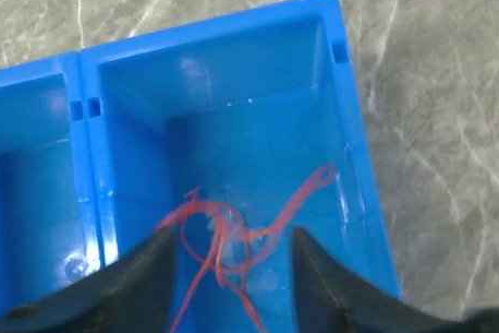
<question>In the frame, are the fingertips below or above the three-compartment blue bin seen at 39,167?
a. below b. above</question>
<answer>a</answer>
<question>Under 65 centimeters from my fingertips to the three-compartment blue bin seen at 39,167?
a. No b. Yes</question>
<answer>b</answer>
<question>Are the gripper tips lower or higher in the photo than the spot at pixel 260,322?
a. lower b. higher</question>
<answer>b</answer>
